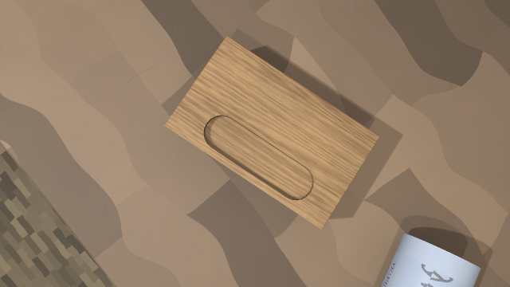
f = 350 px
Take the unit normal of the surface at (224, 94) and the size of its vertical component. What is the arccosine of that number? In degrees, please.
0

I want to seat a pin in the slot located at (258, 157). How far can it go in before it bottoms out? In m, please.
0.006

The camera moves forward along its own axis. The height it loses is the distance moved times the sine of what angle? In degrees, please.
85

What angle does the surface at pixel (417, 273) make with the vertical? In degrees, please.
44

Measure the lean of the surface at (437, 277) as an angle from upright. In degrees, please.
69

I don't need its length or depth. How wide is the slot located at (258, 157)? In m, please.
0.025

